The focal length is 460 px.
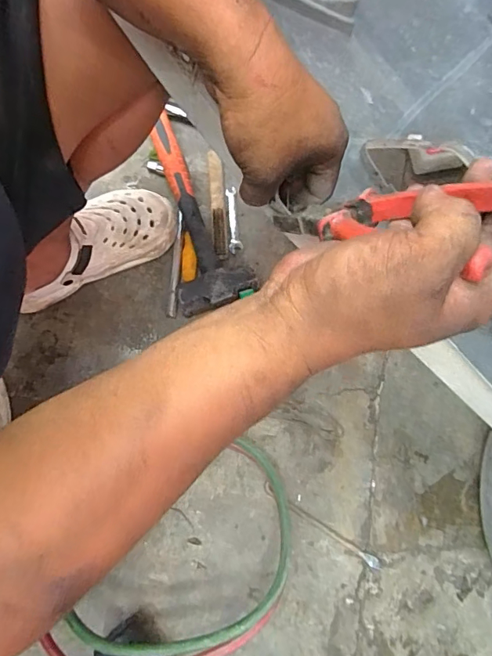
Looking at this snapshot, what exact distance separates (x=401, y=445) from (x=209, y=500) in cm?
29.8

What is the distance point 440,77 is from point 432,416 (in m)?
0.464

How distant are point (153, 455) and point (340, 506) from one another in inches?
20.76

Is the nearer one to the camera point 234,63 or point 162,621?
point 234,63

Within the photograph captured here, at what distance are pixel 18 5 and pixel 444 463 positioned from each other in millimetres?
738

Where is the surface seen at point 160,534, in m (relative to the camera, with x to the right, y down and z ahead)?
(-0.124, 0.300, 0.669)

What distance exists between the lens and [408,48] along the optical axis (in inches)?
20.15

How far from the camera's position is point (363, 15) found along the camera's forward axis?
492 mm

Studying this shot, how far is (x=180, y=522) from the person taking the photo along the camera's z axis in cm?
67.1

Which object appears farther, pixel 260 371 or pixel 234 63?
pixel 234 63

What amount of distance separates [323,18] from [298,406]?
0.492 m

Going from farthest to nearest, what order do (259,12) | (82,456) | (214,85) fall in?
(214,85), (259,12), (82,456)

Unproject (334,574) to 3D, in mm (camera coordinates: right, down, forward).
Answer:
(125, 350, 653)

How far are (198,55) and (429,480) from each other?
637 millimetres

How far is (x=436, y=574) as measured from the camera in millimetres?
656

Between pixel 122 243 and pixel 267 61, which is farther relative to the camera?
pixel 122 243

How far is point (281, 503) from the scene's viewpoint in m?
0.628

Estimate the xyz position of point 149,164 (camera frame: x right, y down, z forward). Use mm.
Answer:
(-165, -280, 785)

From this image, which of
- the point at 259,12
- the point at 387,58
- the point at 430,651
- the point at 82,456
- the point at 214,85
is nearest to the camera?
the point at 82,456

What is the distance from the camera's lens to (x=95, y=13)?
37.1cm

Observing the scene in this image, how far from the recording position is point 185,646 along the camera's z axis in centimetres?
51.0

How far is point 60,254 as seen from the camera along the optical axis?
0.643 metres

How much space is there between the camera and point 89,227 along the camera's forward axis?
683 millimetres
